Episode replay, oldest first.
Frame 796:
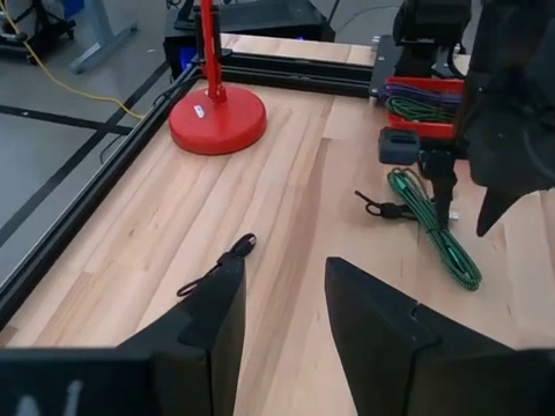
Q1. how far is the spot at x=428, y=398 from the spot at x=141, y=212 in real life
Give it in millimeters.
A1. 446 millimeters

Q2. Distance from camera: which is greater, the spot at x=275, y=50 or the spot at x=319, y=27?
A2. The spot at x=319, y=27

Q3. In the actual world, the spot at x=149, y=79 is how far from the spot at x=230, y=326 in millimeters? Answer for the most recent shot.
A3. 2590 millimeters

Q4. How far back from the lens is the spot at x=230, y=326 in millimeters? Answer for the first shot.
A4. 75 millimeters

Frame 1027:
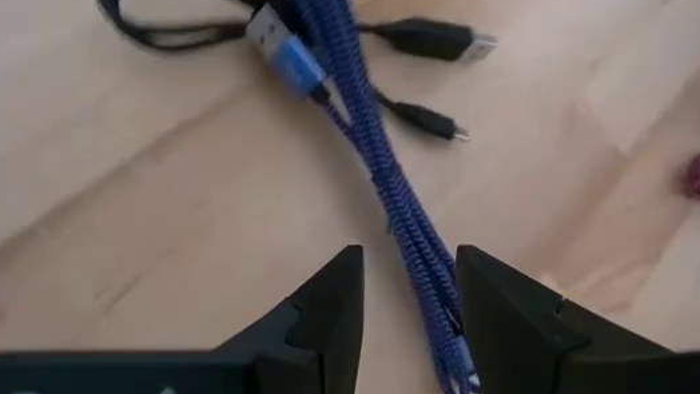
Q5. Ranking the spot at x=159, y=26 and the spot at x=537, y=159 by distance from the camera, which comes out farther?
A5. The spot at x=537, y=159

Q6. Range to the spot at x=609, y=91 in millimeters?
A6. 216 millimeters

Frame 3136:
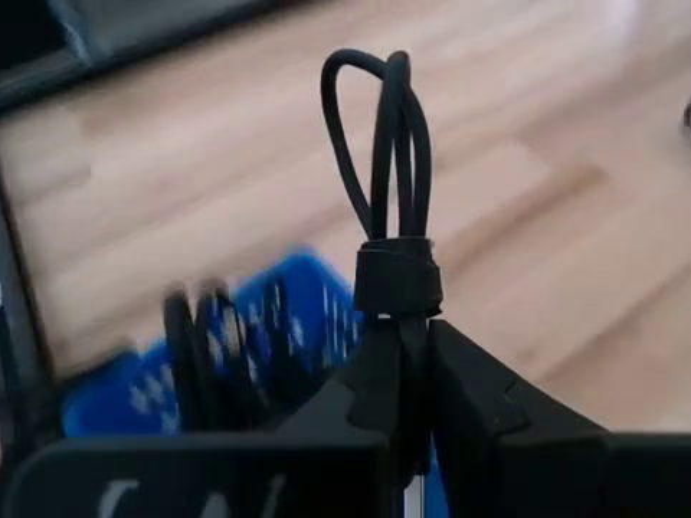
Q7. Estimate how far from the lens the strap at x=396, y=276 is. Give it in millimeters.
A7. 98 millimeters

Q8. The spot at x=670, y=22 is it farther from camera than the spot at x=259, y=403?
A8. Yes

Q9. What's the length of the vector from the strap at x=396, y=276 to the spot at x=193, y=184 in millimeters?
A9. 254 millimeters

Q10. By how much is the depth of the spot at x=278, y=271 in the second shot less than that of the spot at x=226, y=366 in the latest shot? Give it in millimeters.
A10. 34 millimeters

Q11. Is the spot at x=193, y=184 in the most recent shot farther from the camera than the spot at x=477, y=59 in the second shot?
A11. Yes

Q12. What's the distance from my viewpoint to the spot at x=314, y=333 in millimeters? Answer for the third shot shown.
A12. 206 millimeters

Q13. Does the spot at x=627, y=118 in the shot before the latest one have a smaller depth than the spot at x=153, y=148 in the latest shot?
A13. Yes

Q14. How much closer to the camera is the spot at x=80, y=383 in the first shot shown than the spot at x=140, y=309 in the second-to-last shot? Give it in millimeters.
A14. 100 millimeters

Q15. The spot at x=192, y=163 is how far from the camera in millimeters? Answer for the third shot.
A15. 331 millimeters

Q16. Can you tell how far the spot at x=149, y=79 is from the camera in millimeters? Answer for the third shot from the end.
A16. 2377 millimeters

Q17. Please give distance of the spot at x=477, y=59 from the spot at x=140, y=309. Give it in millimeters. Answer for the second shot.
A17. 162 millimeters

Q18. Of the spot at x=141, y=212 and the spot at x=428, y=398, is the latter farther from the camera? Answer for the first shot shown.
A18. No

